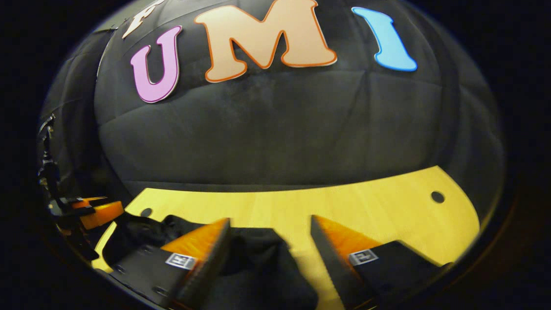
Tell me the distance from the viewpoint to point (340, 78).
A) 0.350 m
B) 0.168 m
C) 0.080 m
A)

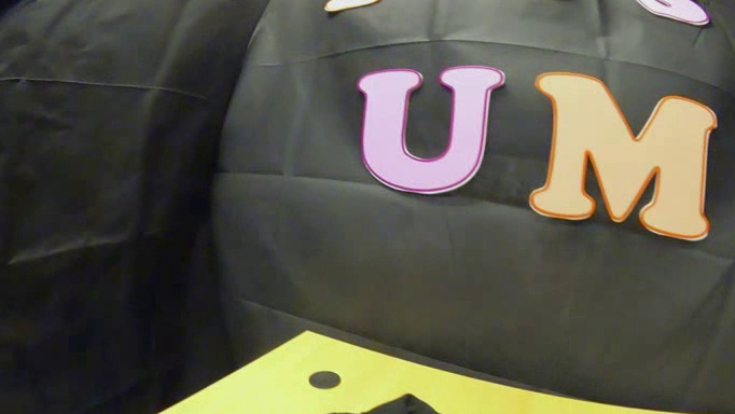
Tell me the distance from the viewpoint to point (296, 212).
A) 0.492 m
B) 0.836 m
B)

